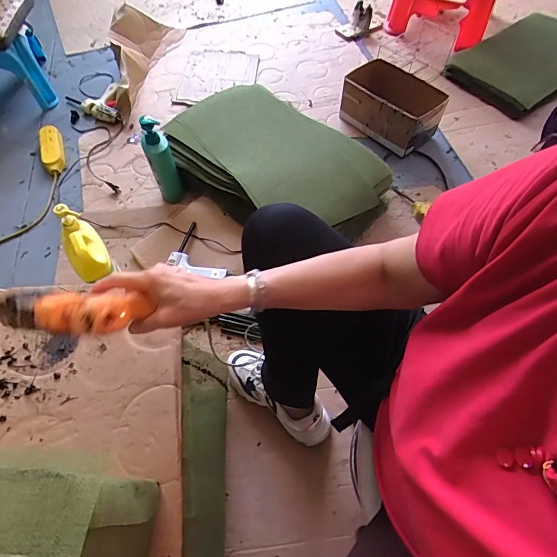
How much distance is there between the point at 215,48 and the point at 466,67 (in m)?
0.92

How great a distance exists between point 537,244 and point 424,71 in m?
1.45

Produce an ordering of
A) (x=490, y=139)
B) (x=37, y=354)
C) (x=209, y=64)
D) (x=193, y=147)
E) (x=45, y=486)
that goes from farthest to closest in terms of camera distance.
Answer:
(x=209, y=64)
(x=490, y=139)
(x=193, y=147)
(x=37, y=354)
(x=45, y=486)

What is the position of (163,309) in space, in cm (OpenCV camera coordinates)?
(-12.8, 3.5, 42.7)

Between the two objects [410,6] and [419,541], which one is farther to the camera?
[410,6]

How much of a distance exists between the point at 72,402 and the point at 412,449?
43.2 centimetres

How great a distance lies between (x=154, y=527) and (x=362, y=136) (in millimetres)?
1193

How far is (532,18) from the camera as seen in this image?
62.85 inches

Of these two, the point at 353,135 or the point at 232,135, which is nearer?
the point at 232,135

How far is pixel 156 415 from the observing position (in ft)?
1.67

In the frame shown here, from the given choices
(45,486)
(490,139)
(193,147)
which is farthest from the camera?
(490,139)

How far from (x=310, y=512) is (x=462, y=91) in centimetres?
141.1

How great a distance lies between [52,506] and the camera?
0.800ft

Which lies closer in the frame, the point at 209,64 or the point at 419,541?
the point at 419,541

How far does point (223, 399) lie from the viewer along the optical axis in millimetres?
760

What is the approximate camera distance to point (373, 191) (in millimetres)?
986

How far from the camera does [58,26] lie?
62.43 inches

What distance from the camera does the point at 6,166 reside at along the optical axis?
117.5cm

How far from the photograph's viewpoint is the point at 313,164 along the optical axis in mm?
984

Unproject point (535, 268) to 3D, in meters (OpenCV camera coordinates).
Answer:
(0.166, -0.006, 0.248)

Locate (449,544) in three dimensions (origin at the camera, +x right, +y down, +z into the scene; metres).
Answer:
(0.131, 0.205, 0.296)

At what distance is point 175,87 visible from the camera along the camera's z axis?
1.35 m

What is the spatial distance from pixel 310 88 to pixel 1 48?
96.4 centimetres
